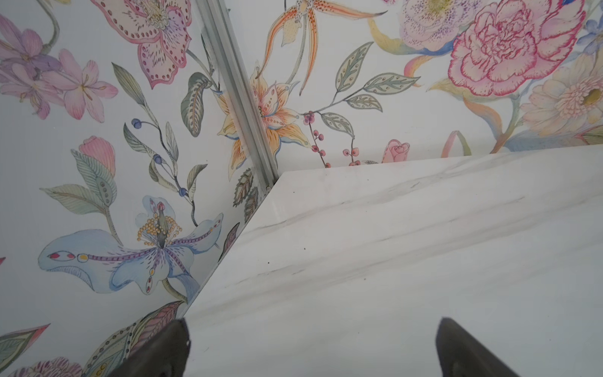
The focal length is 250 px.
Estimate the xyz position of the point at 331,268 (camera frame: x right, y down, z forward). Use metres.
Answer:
(0.036, 0.090, 0.302)

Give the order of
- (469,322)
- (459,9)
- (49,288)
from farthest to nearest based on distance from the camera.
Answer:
(459,9), (49,288), (469,322)

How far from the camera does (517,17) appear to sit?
338 mm

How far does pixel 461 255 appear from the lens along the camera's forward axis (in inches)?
10.51

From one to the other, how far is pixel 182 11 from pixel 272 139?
24.9 cm

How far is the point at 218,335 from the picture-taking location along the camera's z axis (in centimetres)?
26.8

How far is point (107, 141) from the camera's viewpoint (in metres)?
0.307

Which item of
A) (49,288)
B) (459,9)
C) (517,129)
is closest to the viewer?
(49,288)

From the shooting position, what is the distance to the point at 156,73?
0.366 m

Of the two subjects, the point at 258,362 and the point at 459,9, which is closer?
the point at 258,362

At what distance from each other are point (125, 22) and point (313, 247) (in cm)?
35.9

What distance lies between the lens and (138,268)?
330 mm

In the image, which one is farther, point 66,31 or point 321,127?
point 321,127

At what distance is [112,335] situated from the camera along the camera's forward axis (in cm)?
29.9

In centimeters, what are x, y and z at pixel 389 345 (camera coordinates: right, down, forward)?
(7.6, 12.7, 21.4)

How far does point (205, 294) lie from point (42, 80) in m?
0.265

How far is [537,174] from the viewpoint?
0.343m

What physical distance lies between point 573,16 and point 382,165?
308 mm

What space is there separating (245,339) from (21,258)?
21.1 cm

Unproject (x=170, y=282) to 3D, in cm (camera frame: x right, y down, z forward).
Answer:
(-18.4, 12.5, 36.7)

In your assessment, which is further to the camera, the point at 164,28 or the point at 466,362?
the point at 164,28

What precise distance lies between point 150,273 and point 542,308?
42.6 centimetres

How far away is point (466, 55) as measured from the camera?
376 millimetres
